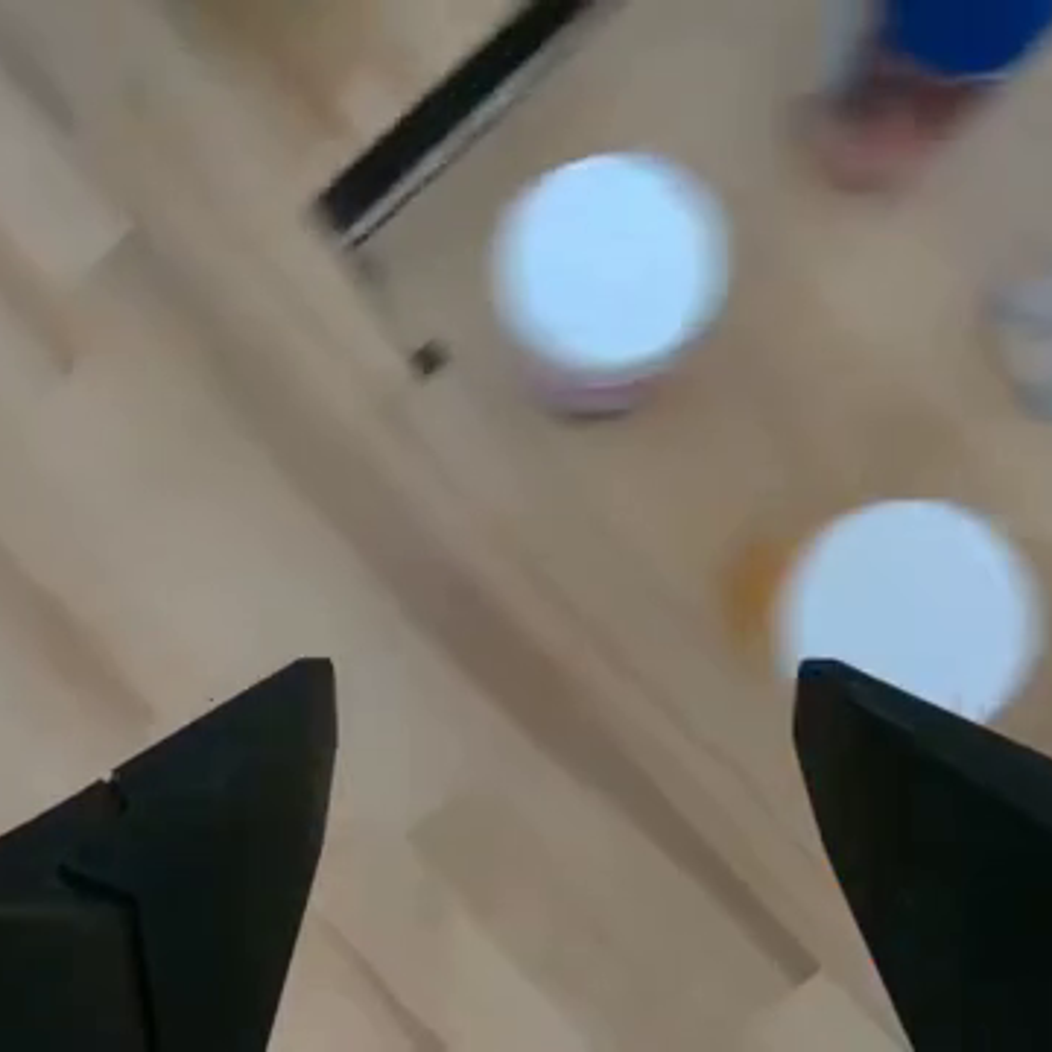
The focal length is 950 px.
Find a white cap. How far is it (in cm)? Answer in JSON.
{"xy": [615, 229], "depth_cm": 16.8}
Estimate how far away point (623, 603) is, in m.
0.389
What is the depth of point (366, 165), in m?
0.216
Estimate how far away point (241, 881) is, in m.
0.076
